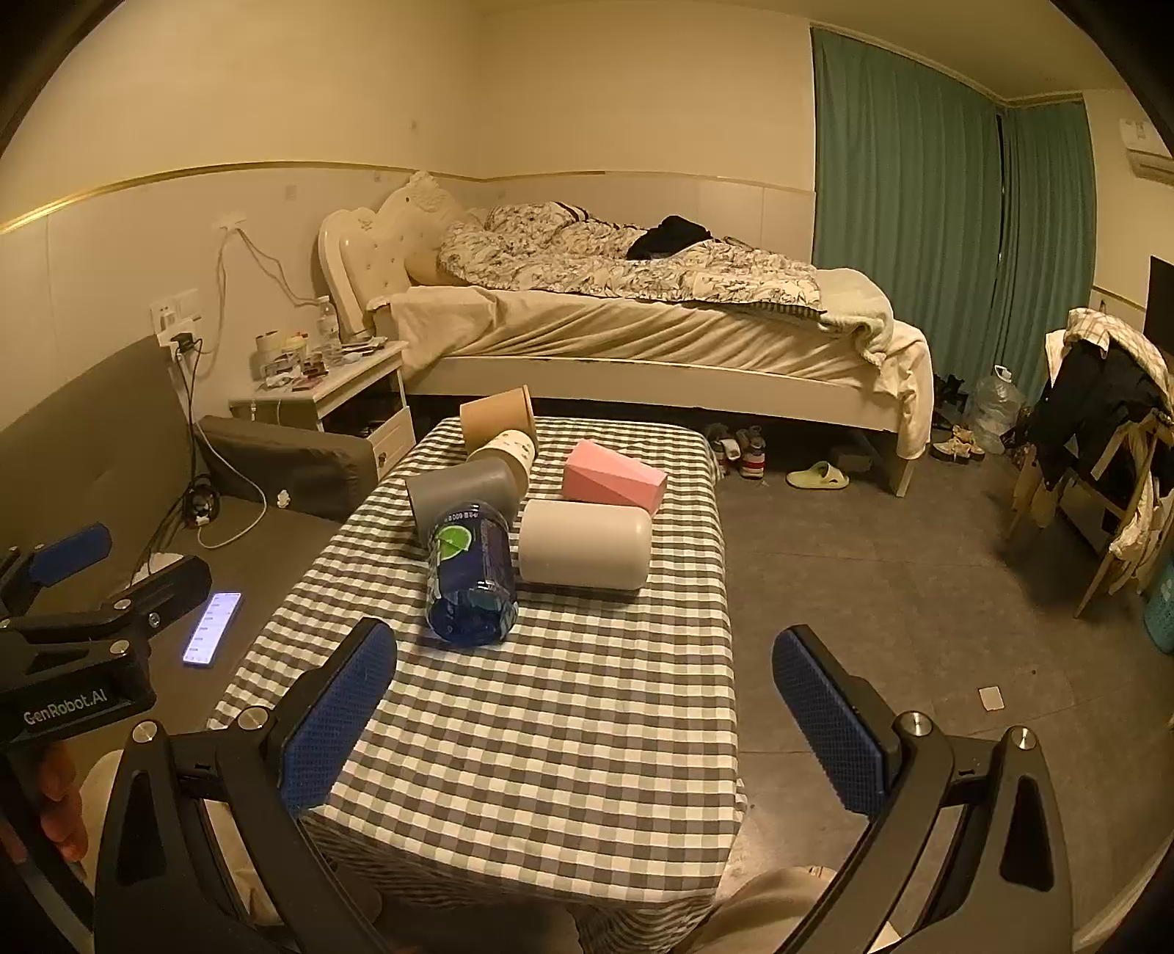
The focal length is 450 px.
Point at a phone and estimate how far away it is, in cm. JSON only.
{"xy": [218, 614], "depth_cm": 55.0}
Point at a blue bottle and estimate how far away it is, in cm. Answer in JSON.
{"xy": [470, 564], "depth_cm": 31.6}
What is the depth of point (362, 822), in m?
0.199
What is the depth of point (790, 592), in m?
1.047
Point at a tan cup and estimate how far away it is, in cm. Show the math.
Position in the image: (491, 415)
Opposite edges: (461, 428), (534, 416)
Size in pixels = sqrt((534 - 461)**2 + (428 - 416)**2) = 74 px
Actual size ~ 8.9 cm
Depth = focal length * actual size / size in pixels = 450 * 8.9 / 74 = 54.1 cm
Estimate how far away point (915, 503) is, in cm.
135.6
